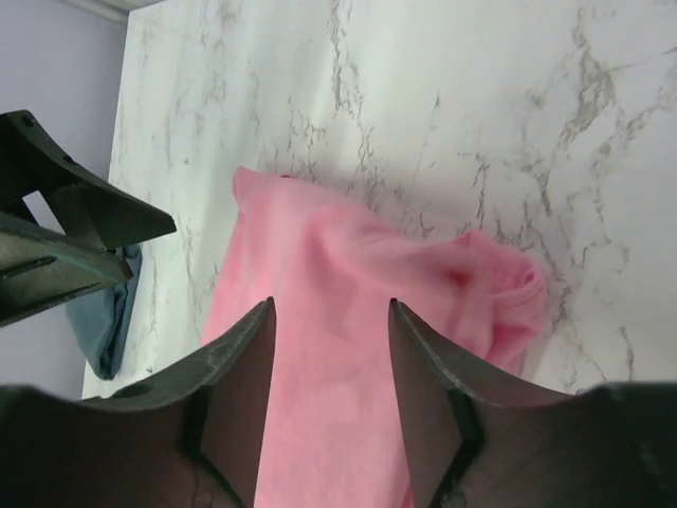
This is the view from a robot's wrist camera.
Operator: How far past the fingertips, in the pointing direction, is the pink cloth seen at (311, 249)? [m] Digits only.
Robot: 0.054
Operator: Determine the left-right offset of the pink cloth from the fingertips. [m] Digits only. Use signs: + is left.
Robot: 0.010
